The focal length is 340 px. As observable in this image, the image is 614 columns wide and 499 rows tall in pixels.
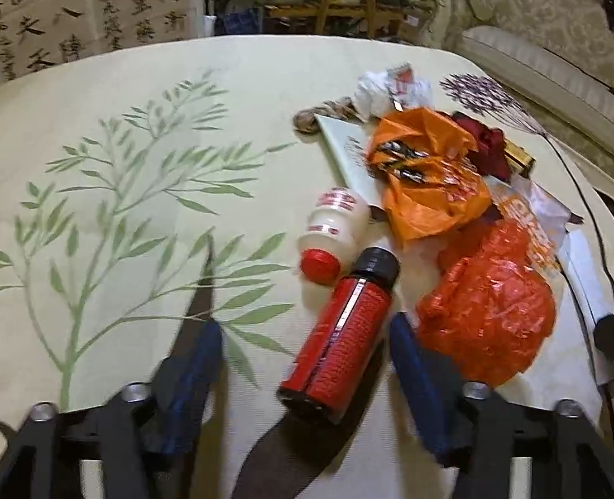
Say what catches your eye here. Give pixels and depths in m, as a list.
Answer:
- red bottle (340,339): 0.107 m
- small white bottle (334,228): 0.138 m
- crumpled red wrapper (490,306): 0.100 m
- counter (89,177): 0.181 m
- orange bag (423,183): 0.150 m

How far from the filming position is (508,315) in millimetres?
96

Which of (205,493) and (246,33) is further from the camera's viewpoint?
(246,33)

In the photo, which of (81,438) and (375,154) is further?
(375,154)

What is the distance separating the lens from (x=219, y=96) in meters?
0.248

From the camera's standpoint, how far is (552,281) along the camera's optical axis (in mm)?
155

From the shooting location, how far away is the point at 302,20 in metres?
1.050

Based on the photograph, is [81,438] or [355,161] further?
[355,161]

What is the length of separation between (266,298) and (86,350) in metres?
0.082

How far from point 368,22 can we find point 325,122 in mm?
1153

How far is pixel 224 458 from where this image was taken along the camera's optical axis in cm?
10.0

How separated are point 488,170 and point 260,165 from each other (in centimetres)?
13.9

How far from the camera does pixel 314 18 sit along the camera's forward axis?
1017mm

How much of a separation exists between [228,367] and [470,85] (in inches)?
13.71

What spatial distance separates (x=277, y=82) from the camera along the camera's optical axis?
0.268m

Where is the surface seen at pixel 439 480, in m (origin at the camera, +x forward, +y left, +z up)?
(0.097, -0.048, -0.084)

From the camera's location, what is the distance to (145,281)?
142 mm

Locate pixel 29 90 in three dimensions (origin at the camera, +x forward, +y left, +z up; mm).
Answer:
(276, 333, 187)
